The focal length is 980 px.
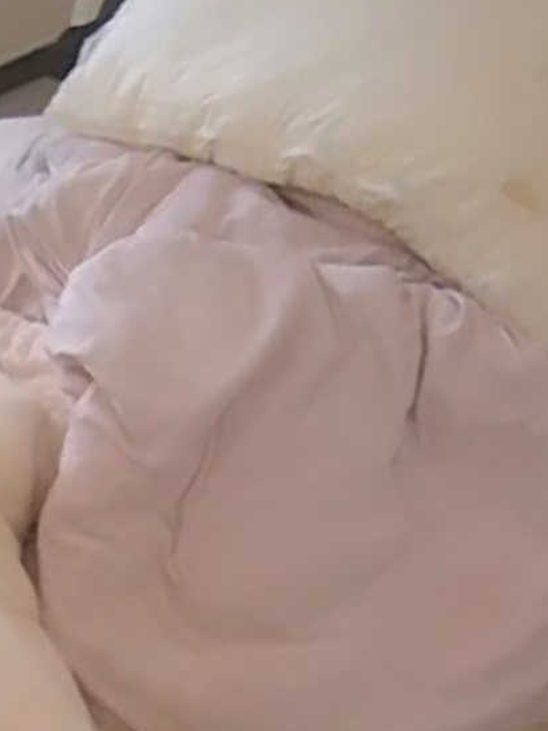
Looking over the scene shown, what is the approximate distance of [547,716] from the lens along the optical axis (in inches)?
32.77

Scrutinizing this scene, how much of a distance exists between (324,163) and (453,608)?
40.8cm

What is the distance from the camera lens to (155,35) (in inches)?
40.24

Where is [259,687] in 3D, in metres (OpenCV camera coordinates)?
(-0.011, 0.261, 0.780)

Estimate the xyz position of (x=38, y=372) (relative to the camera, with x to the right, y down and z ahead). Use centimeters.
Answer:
(-22.1, 0.7, 90.9)

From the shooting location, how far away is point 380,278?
90.5cm

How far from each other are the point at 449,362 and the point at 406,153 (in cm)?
20.2

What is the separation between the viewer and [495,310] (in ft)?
2.95

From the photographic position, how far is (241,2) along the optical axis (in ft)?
3.21

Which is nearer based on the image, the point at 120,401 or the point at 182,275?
the point at 120,401

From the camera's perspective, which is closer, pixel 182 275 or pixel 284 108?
pixel 182 275

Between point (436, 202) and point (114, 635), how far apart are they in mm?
478

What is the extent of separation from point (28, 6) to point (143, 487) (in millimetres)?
1620

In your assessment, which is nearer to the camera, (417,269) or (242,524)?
(242,524)

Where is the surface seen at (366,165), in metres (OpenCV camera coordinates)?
(0.080, -0.175, 0.902)

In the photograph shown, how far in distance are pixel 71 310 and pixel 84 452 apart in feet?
0.38

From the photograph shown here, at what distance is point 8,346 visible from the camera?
932 millimetres

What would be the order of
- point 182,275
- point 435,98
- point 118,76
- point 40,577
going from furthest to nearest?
point 118,76, point 435,98, point 182,275, point 40,577

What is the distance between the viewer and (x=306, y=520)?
0.84 meters

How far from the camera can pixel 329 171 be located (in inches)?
36.09

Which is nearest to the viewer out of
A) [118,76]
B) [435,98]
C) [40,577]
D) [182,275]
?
[40,577]

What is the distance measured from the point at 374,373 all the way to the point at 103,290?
0.812 ft

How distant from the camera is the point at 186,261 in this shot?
855mm
